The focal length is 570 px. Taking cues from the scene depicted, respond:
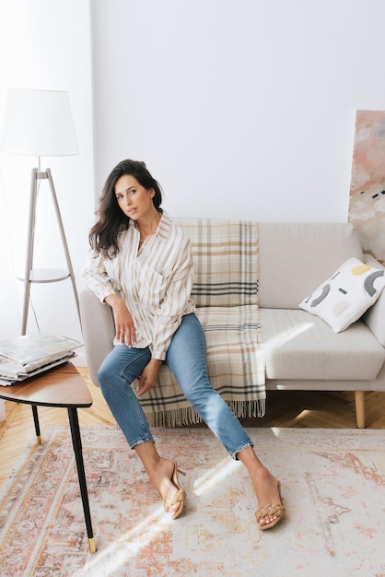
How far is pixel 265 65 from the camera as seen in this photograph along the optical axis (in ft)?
8.77

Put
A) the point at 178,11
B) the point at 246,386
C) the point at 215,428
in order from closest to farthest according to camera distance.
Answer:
1. the point at 215,428
2. the point at 246,386
3. the point at 178,11

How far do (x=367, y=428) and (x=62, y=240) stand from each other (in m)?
1.60

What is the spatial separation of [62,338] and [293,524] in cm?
94

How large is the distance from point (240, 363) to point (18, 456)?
2.90 ft

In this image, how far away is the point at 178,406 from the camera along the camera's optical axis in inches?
84.4

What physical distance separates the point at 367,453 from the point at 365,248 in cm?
112

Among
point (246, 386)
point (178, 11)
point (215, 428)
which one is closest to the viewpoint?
point (215, 428)

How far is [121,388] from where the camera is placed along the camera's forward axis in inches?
75.0

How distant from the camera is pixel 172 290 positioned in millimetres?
2121

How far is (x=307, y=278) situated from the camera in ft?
8.63

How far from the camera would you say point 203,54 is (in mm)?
2670

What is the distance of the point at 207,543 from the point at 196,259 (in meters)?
1.32

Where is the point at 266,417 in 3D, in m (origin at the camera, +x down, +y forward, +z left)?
(0.54, 2.39, -0.31)

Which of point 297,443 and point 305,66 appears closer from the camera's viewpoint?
point 297,443

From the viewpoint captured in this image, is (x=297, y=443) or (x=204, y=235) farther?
(x=204, y=235)

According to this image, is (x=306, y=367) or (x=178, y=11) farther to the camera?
(x=178, y=11)

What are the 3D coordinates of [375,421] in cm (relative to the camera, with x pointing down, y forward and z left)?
(55, 237, -76)

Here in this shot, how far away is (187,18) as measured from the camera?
8.63 feet

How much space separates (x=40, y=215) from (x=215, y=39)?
1.18 meters

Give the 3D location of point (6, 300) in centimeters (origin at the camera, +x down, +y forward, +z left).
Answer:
(5, 266, 87)

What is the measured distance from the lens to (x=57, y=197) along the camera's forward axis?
110 inches

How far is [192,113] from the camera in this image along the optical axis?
2740 mm
